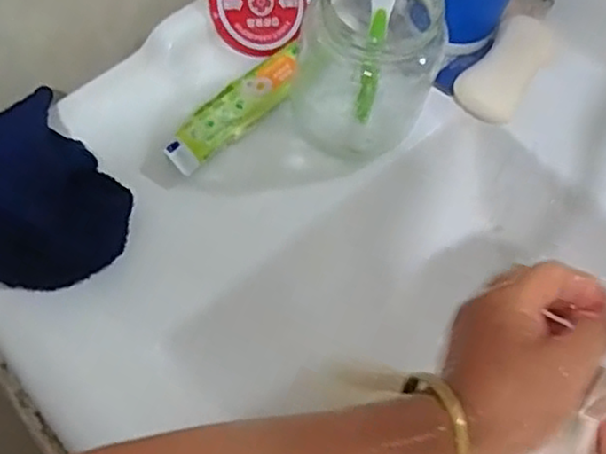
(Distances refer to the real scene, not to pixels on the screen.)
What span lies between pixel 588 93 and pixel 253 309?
0.287 m

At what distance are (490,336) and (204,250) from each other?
0.181m

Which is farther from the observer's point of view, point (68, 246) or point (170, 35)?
point (170, 35)

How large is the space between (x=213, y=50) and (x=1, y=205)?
0.183 m

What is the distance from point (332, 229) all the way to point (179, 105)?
0.132 metres

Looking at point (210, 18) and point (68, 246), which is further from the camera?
point (210, 18)

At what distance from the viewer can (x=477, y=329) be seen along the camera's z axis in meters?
0.346

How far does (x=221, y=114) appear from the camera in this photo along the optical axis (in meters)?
0.455

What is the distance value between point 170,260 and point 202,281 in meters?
0.024

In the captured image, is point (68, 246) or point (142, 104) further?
point (142, 104)

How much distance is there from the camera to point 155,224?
17.08 inches

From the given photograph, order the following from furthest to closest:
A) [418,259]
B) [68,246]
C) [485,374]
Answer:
1. [418,259]
2. [68,246]
3. [485,374]

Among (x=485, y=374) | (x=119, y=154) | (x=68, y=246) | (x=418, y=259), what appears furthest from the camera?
(x=418, y=259)

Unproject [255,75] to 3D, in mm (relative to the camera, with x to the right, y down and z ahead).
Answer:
(-32, -103, 469)

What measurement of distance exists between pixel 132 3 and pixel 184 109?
0.096 meters

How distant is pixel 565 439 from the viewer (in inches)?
13.07

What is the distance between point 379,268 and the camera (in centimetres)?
50.7

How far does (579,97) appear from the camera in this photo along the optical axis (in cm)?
51.0

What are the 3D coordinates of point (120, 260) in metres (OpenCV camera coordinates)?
(-0.112, 0.020, 0.418)

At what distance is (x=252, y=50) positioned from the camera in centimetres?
47.8

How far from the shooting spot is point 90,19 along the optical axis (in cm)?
47.0

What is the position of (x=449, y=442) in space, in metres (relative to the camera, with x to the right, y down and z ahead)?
(0.062, 0.093, 0.304)

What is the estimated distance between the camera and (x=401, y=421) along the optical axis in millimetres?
305
